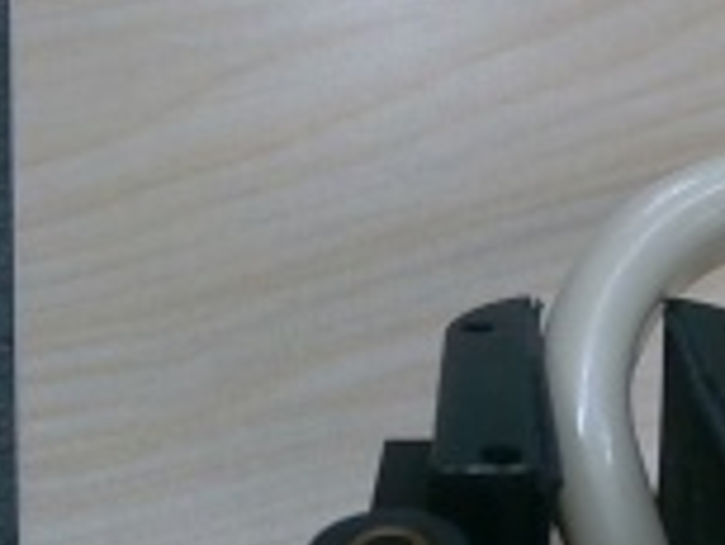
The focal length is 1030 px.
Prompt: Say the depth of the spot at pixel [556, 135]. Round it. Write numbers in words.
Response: Eight inches

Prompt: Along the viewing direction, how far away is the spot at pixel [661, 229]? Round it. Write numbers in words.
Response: Four inches

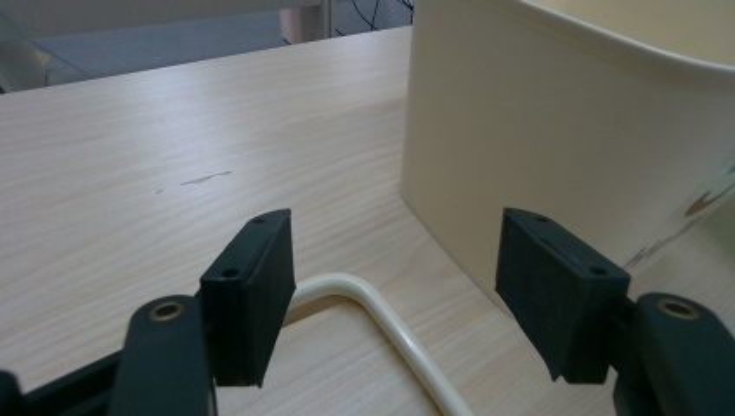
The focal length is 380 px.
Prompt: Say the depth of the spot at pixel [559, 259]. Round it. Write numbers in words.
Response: Three inches

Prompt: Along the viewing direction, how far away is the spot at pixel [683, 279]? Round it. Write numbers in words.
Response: Nine inches

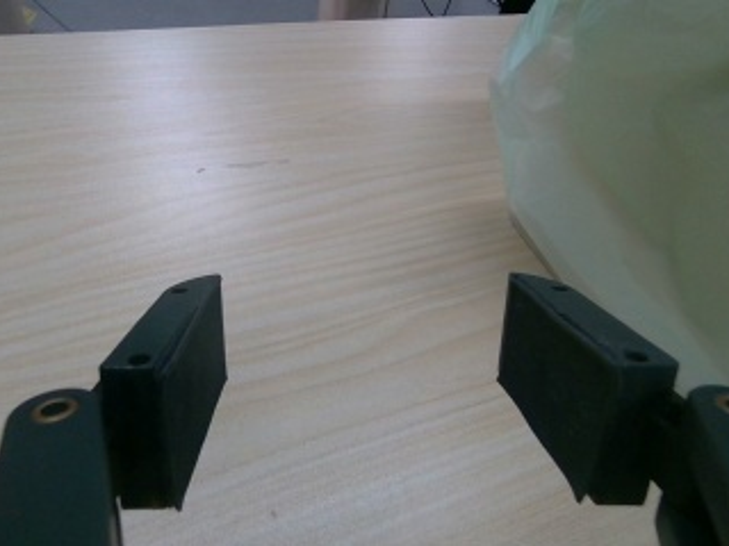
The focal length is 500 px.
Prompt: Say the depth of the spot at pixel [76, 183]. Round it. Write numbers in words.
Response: Ten inches

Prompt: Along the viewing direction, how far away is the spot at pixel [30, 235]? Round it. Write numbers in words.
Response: Eight inches

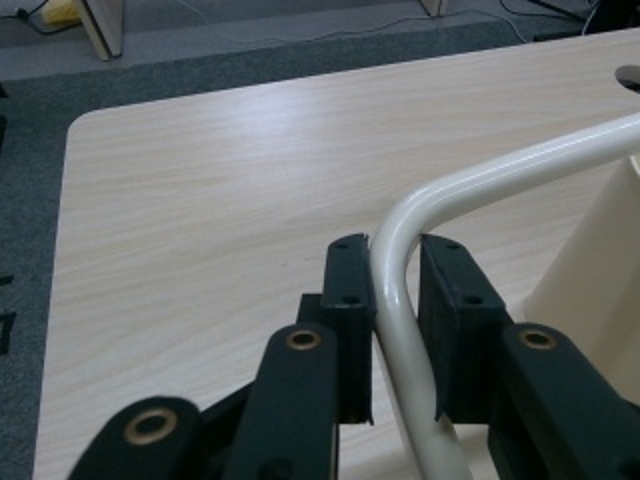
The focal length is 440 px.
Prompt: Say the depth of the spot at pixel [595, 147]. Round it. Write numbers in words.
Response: Four inches

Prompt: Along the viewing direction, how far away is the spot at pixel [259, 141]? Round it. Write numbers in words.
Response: Fifteen inches

